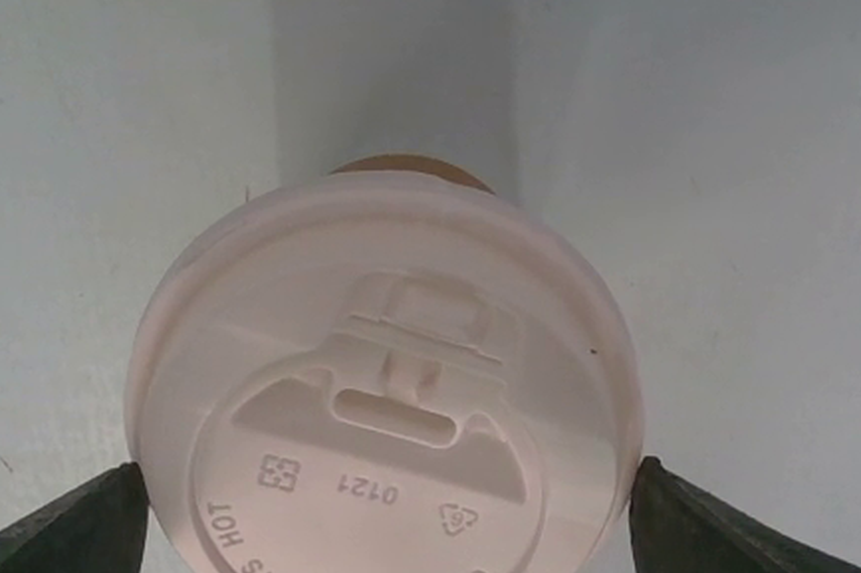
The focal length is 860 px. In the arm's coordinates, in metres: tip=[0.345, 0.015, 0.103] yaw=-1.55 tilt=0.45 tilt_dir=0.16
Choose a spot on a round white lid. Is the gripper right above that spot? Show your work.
Round white lid: pixel (383, 407)
Going straight down, the gripper lands at: (384, 483)
Error right in the picture ≈ 0.000 m
Error up in the picture ≈ 0.019 m
Picture right, in the arm's axes = (cos(yaw), sin(yaw)) = (cos(-1.55), sin(-1.55)) = (0.021, -1.000)
Picture up, in the arm's axes = (-sin(yaw), cos(yaw)) = (1.000, 0.021)
Move = error right · picture right + error up · picture up = 0.000 · (0.021, -1.000) + 0.019 · (1.000, 0.021) = (0.019, 0.000) m
Goal = tip + move = (0.345, 0.015) + (0.019, 0.000) = (0.364, 0.015) m
Length of the move = √(0.019² + 0.000²) = 0.019 m
Lined up (within 0.02 m)? 0.019 < 0.02, so yes
